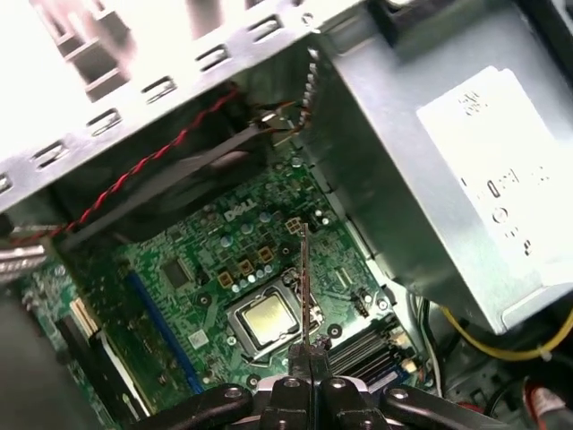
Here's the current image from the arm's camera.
**Question:** depth check: point (508, 37) vs point (278, 410), which is farther
Answer in a sentence.
**Answer:** Point (508, 37), it's more distant.

**Question:** If I'm looking through this camera, how far away is point (466, 224)? Roughly is fine. Tell me briefly.
**Answer:** 6 inches.

**Question:** From where this photo was taken, how far away is point (95, 218)? Roughly is fine. Answer in a sentence.
**Answer:** I'd estimate 5 inches.

**Question:** I want the one farther from the camera, point (193, 32) or point (544, 60). Tell me briefly.
**Answer:** Looks like point (193, 32).

**Question:** Using depth, how far is point (278, 410) from point (193, 32)? Roughly is fine. Answer in a sentence.
**Answer:** I get 12 inches.

**Question:** Looking at this photo, what's the depth of point (238, 95)? Roughly is fine. Answer in a sentence.
**Answer:** It's 6 inches away.

**Question:** Work out how far point (238, 95) is from point (508, 37). Roughly is fine. Tell me briefly.
**Answer:** Looks like 4 inches.

